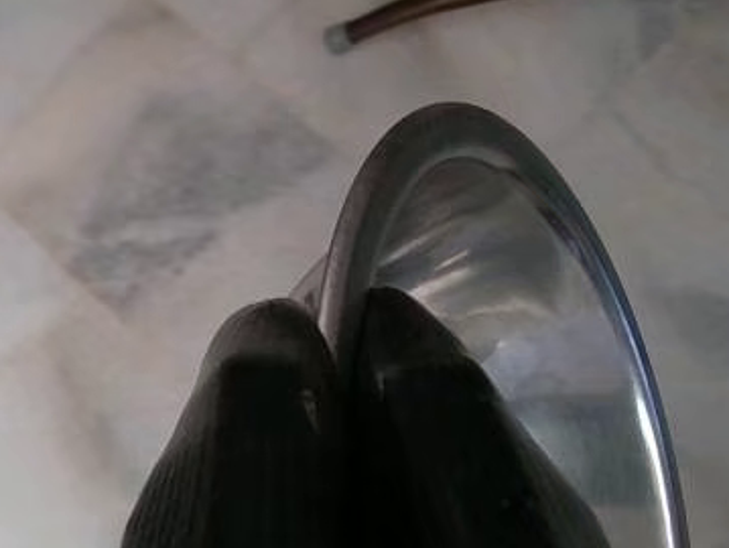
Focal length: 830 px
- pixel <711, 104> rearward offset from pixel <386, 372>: 78.3 cm
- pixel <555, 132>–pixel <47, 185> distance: 49.1 cm
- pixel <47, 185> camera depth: 75.1 cm
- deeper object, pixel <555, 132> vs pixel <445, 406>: Pixel <555, 132>
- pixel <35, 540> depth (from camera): 67.0 cm
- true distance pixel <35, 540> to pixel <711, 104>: 76.4 cm
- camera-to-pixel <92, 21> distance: 79.7 cm
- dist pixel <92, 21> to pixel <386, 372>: 81.7 cm
